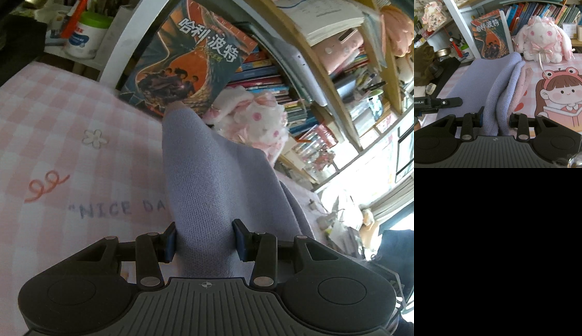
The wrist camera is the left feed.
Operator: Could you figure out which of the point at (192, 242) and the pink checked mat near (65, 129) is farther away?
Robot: Looks like the pink checked mat near (65, 129).
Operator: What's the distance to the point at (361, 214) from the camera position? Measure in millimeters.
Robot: The depth is 2221 mm.
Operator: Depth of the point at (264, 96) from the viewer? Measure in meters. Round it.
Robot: The camera is 0.39 m from the point at (264, 96).
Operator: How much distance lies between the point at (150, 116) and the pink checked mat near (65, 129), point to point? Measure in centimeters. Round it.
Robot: 17 cm
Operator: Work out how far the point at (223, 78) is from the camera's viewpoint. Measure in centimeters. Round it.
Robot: About 33 cm.
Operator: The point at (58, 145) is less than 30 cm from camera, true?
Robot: Yes
